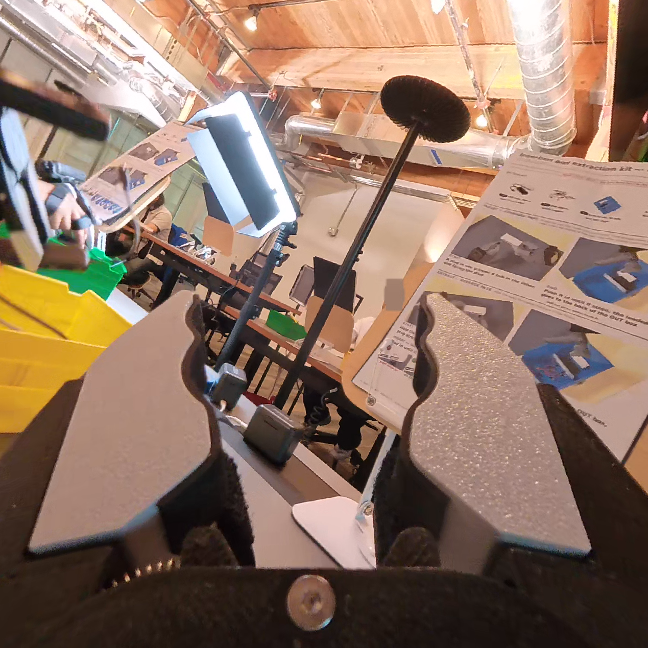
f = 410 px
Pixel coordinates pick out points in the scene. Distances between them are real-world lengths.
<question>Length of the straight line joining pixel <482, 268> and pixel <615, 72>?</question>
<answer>Around 1801 mm, point to point.</answer>
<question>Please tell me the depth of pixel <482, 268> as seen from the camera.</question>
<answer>Its depth is about 552 mm.</answer>
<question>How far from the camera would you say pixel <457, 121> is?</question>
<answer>Roughly 1706 mm.</answer>
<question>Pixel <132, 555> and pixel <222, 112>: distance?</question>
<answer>About 873 mm.</answer>
